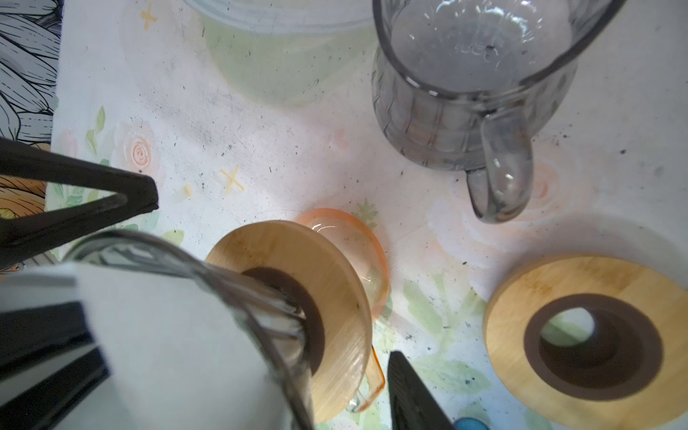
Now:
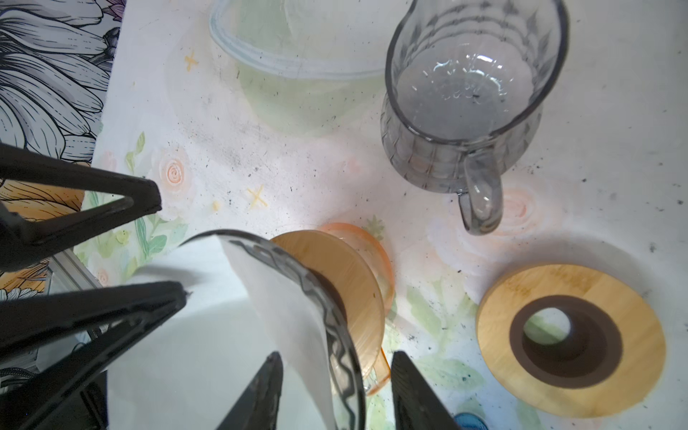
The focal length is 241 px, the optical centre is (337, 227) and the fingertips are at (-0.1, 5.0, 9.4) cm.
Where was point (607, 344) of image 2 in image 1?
[643, 351]
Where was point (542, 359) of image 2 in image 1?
[560, 365]
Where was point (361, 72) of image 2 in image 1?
[348, 23]
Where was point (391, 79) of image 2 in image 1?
[382, 17]
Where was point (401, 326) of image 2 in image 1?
[397, 325]
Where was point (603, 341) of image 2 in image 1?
[640, 348]
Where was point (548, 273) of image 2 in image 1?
[575, 267]
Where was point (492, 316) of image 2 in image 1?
[504, 318]
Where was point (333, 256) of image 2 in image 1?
[307, 255]
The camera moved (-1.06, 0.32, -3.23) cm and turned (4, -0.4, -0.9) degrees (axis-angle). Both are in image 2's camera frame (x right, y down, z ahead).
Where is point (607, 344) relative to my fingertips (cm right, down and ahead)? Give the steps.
Match in image 1: (643, 351)
Lens distortion: small
Without the rotation = (643, 351) rotated by (-4, 0.4, 0.9) degrees = (658, 380)
Parallax in x = 658 - 607 = 51 px
Pixels from centre = 658 - 337 = 321 px
Depth = (focal length · move right - pixels from centre · move ahead) / parallax = (241 · (-1.06) - 321 · (-3.23)) / 51 = (-255.46 - (-1036.83)) / 51 = 781.37 / 51 = 15.3 cm
Right of the camera ≈ 17.2 cm
Down from the camera ≈ 6.9 cm
Offset = (right, down, depth) - fingertips = (17.2, 6.9, 15.3) - (-0.1, 5.0, 9.4) = (17.3, 1.9, 5.9) cm
If I closed now, would that point be between the fingertips? no
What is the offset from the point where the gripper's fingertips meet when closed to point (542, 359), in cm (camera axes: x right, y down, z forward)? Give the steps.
Match in image 1: (560, 365)
Lens distortion: small
Without the rotation = (560, 365) rotated by (-4, 0.4, 0.9) degrees = (571, 393)
Parallax in y = 393 - 359 = 34 px
Pixels from centre = 393 - 227 = 166 px
Depth = (focal length · move down - pixels from centre · move ahead) / parallax = (241 · 0.32 - 166 · (-3.23)) / 34 = (77.12 - (-536.18)) / 34 = 613.3 / 34 = 18.0 cm
Right of the camera ≈ 15.4 cm
Down from the camera ≈ 9.2 cm
Offset = (right, down, depth) - fingertips = (15.4, 9.2, 18.0) - (-0.1, 5.0, 9.4) = (15.5, 4.2, 8.6) cm
If I closed now, would that point be between the fingertips? no
